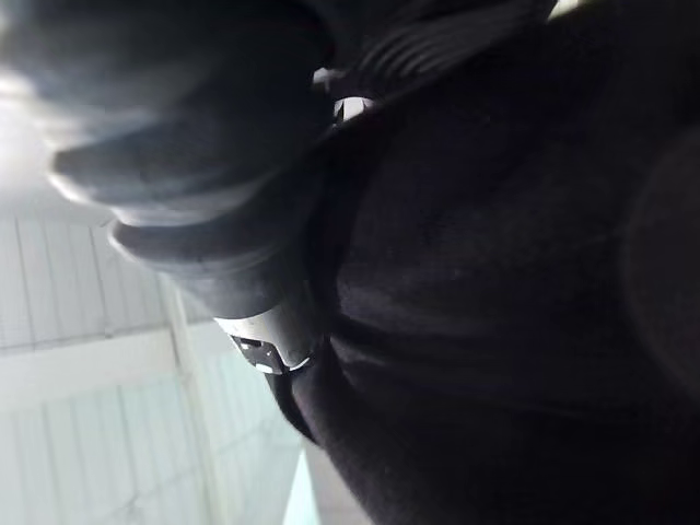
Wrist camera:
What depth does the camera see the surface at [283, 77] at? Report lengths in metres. 0.068 metres
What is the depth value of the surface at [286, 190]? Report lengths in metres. 0.084 metres
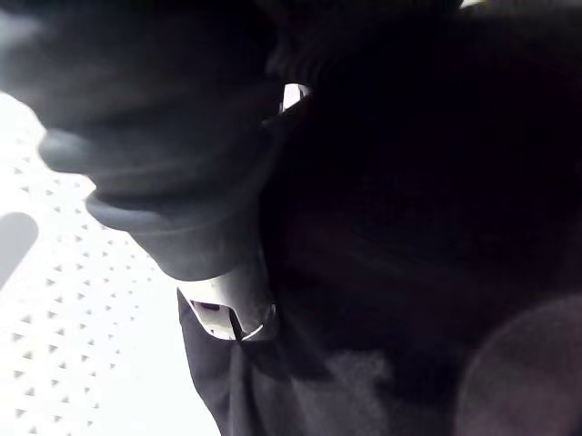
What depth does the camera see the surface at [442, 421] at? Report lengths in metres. 0.072 metres
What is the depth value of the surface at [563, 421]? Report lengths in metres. 0.088 metres
